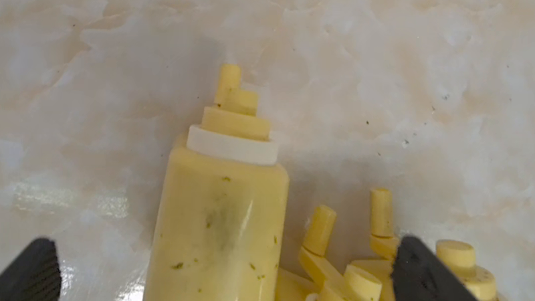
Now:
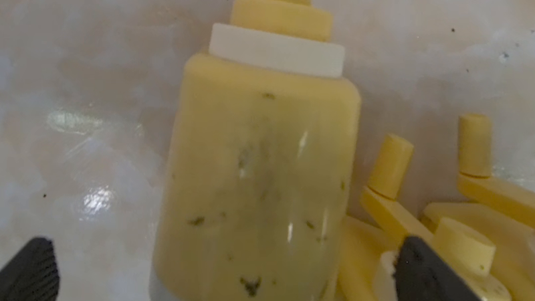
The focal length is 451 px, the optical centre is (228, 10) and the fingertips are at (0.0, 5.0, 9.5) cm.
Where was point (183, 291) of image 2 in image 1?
out of view
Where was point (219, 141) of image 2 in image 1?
[193, 209]
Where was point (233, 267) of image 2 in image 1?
[202, 296]
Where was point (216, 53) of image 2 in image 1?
[191, 147]
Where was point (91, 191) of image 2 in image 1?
[83, 256]
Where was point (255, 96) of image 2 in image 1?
[217, 179]
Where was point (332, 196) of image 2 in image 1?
[268, 247]
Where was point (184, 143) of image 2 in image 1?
[169, 211]
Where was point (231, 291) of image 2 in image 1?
out of view
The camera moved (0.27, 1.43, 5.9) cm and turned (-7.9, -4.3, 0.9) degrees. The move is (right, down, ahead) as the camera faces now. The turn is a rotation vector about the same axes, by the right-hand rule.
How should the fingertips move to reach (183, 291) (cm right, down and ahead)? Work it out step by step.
Match in image 1: out of view, so can't triangulate
Depth by eye ~ 9.9 cm
Right of the camera ~ -1.0 cm
Down from the camera ~ 5.8 cm
Offset = (right, down, depth) - fingertips = (-1.0, 5.8, 9.9) - (0.0, 5.0, 9.5) = (-1.0, 0.8, 0.4) cm
Is that point where the fingertips would close? yes
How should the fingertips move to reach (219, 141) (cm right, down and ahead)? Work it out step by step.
Match in image 1: (193, 209)
Lens distortion: small
With the camera's turn undone = (193, 209) rotated by (7.9, 4.3, -0.9) degrees = (230, 138)
Parallax in x = 230 - 219 = 11 px
Pixels from centre = 230 - 228 = 2 px
Depth = (focal length * move right - pixels from centre * move ahead) / parallax = (451 * 0.27 - 2 * 5.9) / 11 = (121.77 - 11.8) / 11 = 109.97 / 11 = 10.0 cm
Right of the camera ~ -0.2 cm
Down from the camera ~ 2.7 cm
Offset = (right, down, depth) - fingertips = (-0.2, 2.7, 10.0) - (0.0, 5.0, 9.5) = (-0.2, -2.3, 0.5) cm
Is that point where the fingertips would close? no
